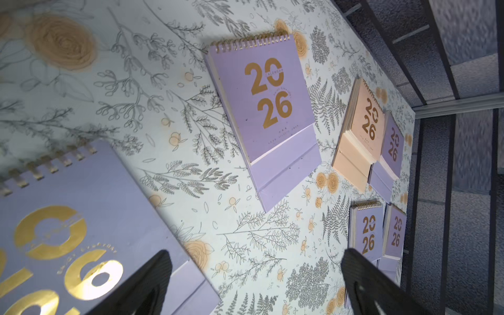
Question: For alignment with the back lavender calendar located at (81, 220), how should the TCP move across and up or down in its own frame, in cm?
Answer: The gripper should go 14.6 centimetres to the left and 2.4 centimetres down.

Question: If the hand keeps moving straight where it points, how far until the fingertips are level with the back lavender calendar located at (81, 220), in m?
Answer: I'd say 0.047 metres.

